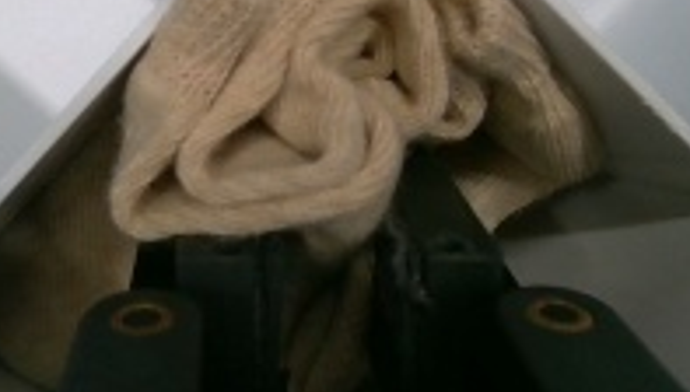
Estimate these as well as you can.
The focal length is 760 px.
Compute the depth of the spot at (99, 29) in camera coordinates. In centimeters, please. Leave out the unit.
11.9
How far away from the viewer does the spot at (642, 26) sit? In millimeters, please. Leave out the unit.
134
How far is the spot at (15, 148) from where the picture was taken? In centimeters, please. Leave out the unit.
11.9
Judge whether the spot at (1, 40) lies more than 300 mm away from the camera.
No.
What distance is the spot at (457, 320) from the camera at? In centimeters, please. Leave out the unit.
7.3
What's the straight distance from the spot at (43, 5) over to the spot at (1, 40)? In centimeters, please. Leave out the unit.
0.9
